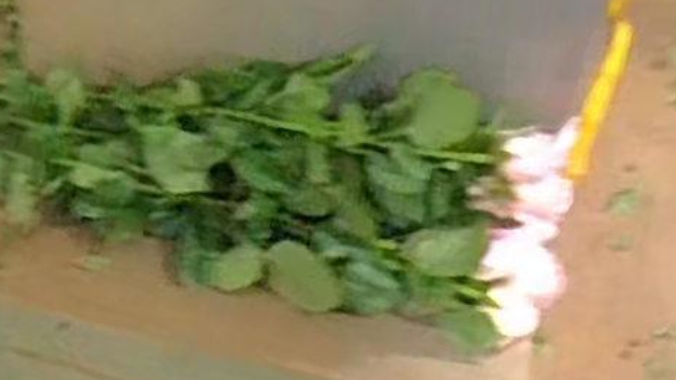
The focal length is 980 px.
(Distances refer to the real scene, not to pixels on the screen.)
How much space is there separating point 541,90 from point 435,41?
0.109m

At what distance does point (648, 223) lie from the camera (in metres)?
2.114

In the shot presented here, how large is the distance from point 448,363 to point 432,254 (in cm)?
9.1

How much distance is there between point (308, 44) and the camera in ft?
2.948

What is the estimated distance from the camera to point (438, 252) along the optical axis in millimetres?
815

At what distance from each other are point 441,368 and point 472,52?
11.14 inches

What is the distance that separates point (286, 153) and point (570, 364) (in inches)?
43.28

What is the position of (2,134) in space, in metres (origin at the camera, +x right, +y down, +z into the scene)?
(-0.309, -0.052, 0.880)

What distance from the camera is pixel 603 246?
2.014 m

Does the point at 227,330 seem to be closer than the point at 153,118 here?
Yes

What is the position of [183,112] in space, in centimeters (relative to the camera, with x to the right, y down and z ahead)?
(-13.2, -6.6, 83.6)

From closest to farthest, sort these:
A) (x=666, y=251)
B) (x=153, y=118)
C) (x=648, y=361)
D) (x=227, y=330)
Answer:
(x=227, y=330), (x=153, y=118), (x=648, y=361), (x=666, y=251)

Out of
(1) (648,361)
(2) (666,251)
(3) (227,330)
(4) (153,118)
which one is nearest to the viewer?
(3) (227,330)

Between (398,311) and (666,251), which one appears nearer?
(398,311)

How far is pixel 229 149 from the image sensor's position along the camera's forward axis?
0.829 meters

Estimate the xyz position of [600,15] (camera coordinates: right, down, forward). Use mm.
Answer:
(214, -143, 850)

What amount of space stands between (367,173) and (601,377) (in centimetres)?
111.7

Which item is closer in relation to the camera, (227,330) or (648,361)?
(227,330)

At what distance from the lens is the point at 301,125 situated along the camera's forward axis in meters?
0.828

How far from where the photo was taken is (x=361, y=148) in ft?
2.698

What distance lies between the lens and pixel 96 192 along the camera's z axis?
0.829 m

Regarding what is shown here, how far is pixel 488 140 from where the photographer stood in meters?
0.815

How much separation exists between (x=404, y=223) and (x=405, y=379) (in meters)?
0.136
